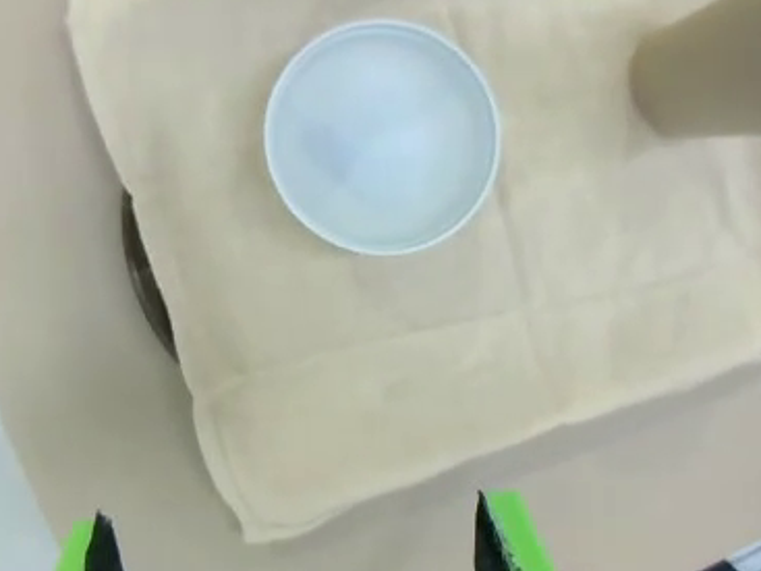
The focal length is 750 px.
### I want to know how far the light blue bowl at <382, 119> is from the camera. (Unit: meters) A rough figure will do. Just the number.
0.40

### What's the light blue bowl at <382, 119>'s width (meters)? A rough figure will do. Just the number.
0.12

